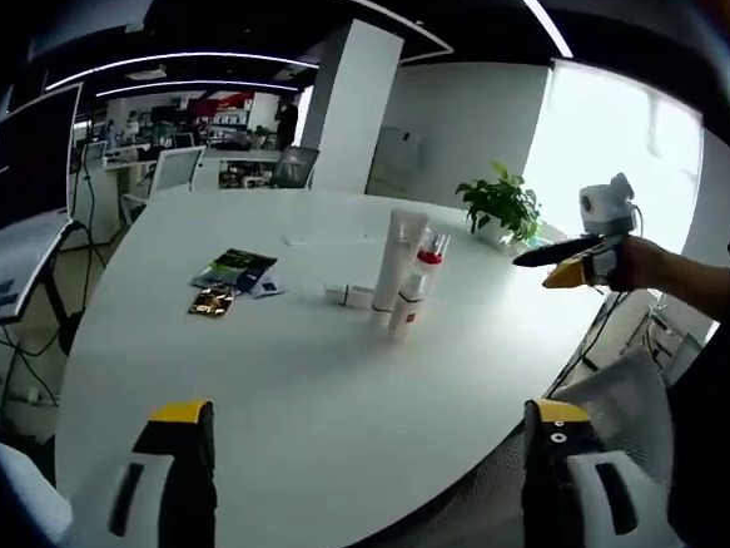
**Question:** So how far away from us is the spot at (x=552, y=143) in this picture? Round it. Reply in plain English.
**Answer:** Looking through the camera, the spot at (x=552, y=143) is about 186 cm away.

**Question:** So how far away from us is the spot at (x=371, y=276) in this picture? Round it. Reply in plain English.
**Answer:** Looking through the camera, the spot at (x=371, y=276) is about 56 cm away.

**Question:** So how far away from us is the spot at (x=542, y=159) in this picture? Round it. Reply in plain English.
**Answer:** Looking through the camera, the spot at (x=542, y=159) is about 199 cm away.

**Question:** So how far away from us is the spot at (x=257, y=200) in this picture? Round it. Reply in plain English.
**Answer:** Looking through the camera, the spot at (x=257, y=200) is about 90 cm away.

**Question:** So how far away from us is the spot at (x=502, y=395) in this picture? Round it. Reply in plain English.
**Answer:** Looking through the camera, the spot at (x=502, y=395) is about 32 cm away.

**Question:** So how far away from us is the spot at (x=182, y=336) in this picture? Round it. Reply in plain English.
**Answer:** Looking through the camera, the spot at (x=182, y=336) is about 29 cm away.

